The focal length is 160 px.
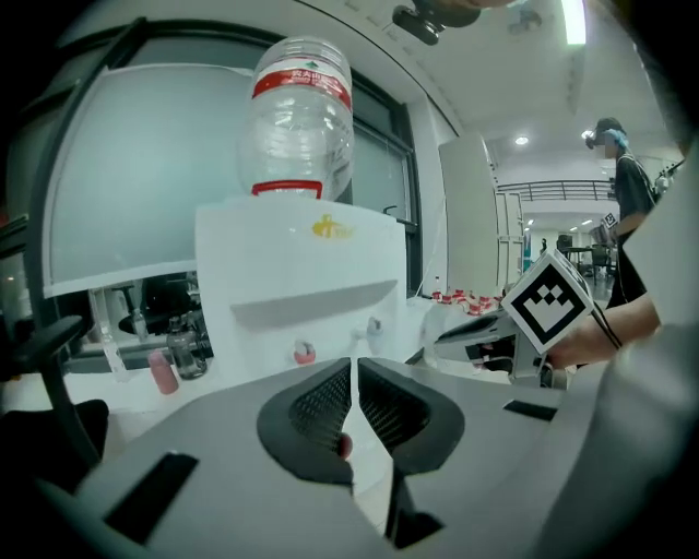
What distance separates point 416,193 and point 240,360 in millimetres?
1731

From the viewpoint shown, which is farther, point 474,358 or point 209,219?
point 474,358

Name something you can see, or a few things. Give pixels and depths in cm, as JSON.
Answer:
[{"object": "dispenser", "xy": [296, 285], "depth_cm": 16.6}]

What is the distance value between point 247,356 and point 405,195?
1.69 meters

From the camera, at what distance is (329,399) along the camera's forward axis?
0.08m

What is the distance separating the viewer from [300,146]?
20.2 centimetres

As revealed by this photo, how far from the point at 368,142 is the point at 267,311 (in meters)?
1.49

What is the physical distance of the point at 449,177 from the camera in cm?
119.8

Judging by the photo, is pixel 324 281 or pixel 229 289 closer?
pixel 229 289

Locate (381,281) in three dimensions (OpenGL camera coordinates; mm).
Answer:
(46, -5, -239)

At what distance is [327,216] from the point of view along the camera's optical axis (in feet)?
0.59

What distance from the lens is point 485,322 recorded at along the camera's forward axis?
180 millimetres

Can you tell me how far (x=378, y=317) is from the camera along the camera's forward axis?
0.29 m

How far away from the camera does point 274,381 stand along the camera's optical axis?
72 mm

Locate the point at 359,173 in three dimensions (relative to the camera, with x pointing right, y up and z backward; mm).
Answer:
(70, 758, -1073)

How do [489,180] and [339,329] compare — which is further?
[489,180]

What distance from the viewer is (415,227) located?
1470 millimetres

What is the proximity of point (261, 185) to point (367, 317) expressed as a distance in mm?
264
